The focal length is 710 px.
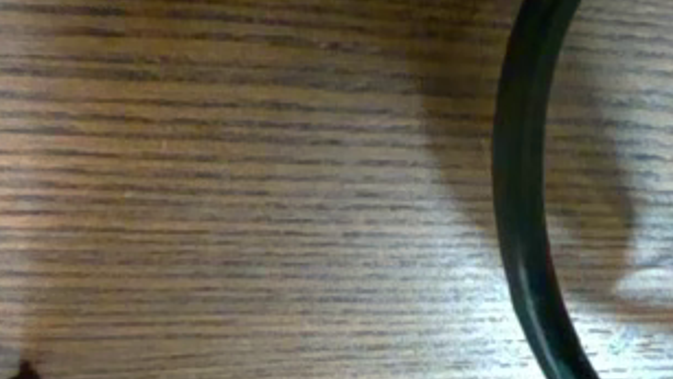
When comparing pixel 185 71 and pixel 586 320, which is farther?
pixel 586 320

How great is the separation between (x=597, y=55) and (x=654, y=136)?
16 mm

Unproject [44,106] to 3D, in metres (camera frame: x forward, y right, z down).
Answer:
(0.080, -0.031, -0.009)

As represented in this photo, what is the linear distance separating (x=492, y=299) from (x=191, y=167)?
0.046 metres

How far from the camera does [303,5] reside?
0.078 meters

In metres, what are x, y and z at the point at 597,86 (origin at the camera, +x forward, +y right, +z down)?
(0.086, 0.033, -0.013)

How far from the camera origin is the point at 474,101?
8.6cm

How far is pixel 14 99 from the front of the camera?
8.0 cm

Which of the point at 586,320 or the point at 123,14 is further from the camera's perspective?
the point at 586,320

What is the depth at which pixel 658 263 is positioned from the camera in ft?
0.336

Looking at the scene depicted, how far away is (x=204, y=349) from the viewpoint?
0.330 ft

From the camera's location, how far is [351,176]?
89mm

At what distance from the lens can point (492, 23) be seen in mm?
81

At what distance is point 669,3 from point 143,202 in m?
0.068

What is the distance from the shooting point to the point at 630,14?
8.2cm

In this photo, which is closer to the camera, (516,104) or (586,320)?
(516,104)

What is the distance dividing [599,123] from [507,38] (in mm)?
18

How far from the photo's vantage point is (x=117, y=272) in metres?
0.093

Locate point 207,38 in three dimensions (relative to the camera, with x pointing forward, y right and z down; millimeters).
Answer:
(78, -14, -16)

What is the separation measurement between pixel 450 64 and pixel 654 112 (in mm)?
29

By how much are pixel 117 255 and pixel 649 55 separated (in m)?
0.071
